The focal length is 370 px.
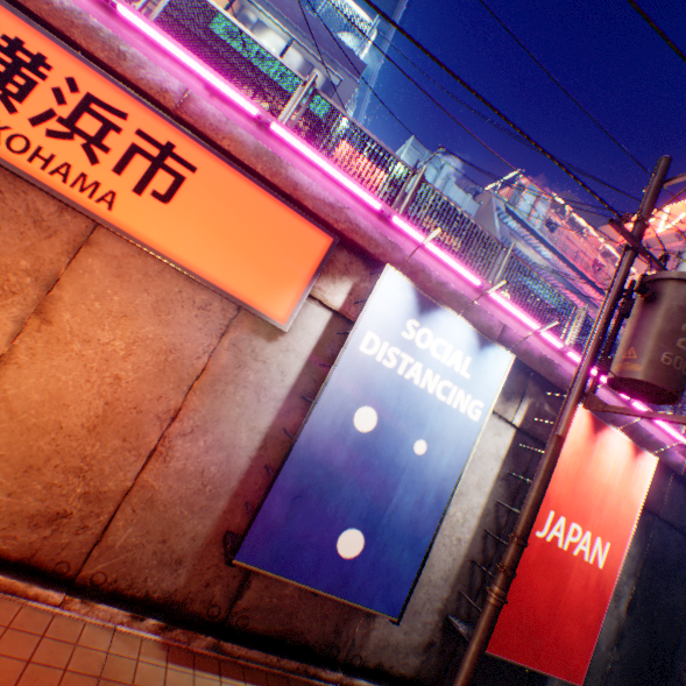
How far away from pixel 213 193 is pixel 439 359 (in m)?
3.99

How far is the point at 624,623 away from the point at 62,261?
12.3 metres

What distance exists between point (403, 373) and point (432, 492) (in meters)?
1.85

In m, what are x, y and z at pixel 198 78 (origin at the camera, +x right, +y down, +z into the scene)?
(-2.12, -3.88, 5.41)

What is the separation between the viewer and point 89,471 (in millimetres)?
4661

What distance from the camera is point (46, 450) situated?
450 centimetres

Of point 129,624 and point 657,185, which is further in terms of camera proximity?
point 657,185

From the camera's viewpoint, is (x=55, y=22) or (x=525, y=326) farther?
(x=525, y=326)

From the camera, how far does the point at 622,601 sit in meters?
8.03

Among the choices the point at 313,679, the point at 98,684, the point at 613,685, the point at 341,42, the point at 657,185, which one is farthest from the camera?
the point at 341,42

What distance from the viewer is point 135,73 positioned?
15.3 feet

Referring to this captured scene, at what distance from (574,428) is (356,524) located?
169 inches

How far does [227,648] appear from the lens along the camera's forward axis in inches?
200

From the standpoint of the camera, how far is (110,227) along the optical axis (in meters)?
4.61

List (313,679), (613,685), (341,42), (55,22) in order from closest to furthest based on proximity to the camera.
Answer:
(55,22) → (313,679) → (613,685) → (341,42)

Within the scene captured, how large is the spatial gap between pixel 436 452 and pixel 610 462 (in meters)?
3.86

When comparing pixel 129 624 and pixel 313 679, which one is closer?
pixel 129 624

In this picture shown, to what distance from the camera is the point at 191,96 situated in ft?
16.0

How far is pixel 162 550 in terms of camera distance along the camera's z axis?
4935 mm

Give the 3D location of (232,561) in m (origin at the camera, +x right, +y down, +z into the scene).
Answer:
(-1.36, 2.69, 4.63)

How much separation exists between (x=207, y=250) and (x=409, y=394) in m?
3.46

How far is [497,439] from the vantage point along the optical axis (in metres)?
6.88

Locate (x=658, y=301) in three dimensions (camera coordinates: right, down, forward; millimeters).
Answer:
(4136, -554, 4874)
